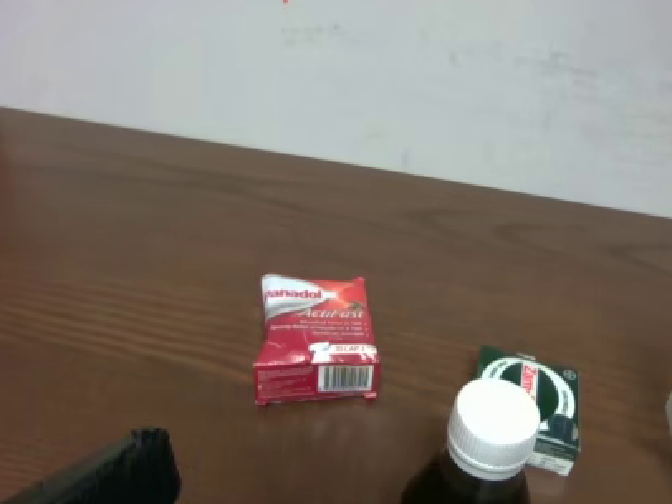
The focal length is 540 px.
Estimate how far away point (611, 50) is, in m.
0.516
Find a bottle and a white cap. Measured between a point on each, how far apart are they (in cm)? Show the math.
Bottle: pixel (467, 503), depth ≈ 18.6 cm
White cap: pixel (492, 426), depth ≈ 17.5 cm
Offset across the image ≈ 3.1 cm
Depth offset = 18.6 - 17.5 = 1.1 cm
Total distance = √(offset across the image² + depth offset²) = √(3.1² + 1.1²) = 3.3 cm
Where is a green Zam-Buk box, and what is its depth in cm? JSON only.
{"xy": [552, 383], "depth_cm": 31.6}
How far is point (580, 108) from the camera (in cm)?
55.0
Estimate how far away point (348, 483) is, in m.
0.276
